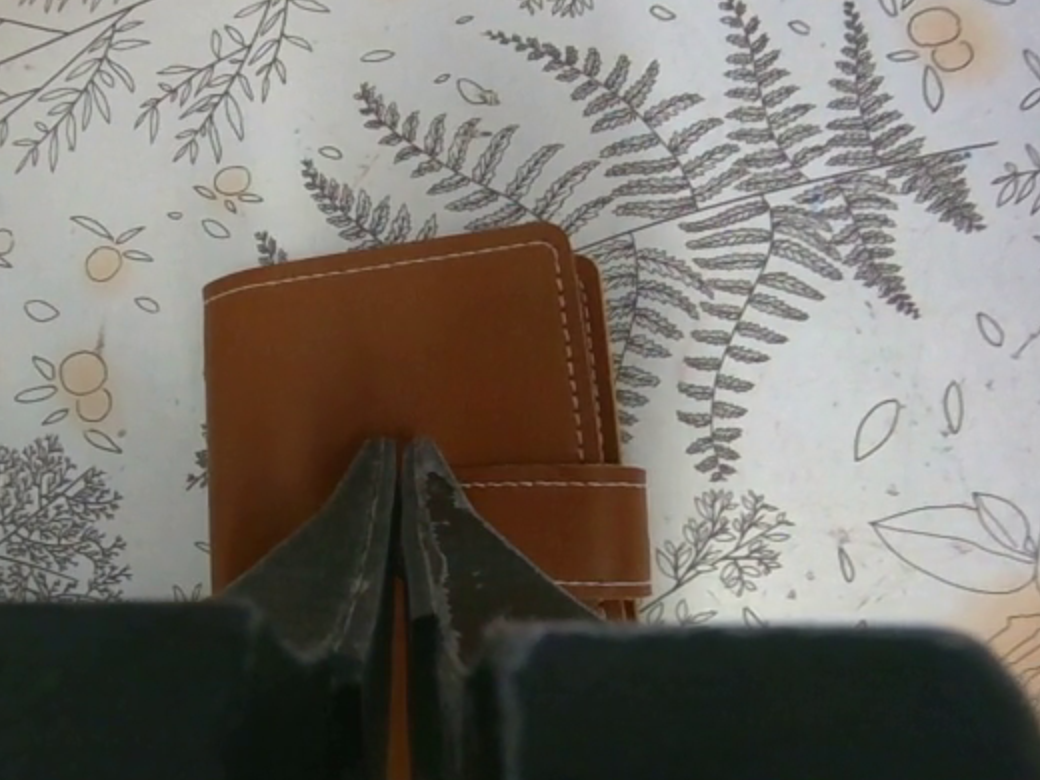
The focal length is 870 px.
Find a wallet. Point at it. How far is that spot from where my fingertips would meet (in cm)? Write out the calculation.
Where the fingertips would meet: pixel (399, 462), depth ≈ 14.9 cm
Wallet: pixel (435, 337), depth ≈ 15.3 cm
Ahead = object depth - fingertip depth = 15.3 - 14.9 = 0.4 cm
Right of the fingertips ≈ 0.6 cm
Down from the fingertips ≈ -2.2 cm
Distance = √(ahead² + right² + down²) = √(0.4² + 0.6² + (-2.2)²) = 2.3 cm
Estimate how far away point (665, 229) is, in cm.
16.5
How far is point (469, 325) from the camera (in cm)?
15.2
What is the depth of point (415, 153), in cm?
17.7
